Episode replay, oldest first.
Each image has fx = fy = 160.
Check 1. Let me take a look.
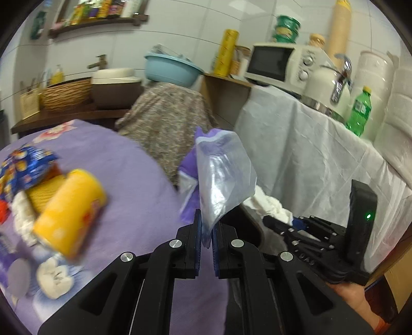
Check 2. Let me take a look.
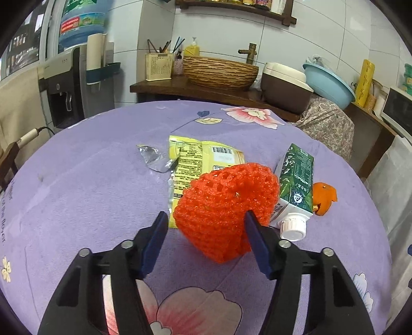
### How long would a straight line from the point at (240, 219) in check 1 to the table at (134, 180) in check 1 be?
Just about 39 centimetres.

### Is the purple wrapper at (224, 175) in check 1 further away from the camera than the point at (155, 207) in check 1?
no

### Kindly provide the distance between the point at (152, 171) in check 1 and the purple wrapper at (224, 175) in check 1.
That's roughly 22 centimetres.

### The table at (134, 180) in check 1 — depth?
Estimated at 26 centimetres.

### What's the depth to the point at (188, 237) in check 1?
Around 8 centimetres.

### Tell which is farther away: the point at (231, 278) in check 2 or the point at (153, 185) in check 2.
The more distant is the point at (153, 185) in check 2.

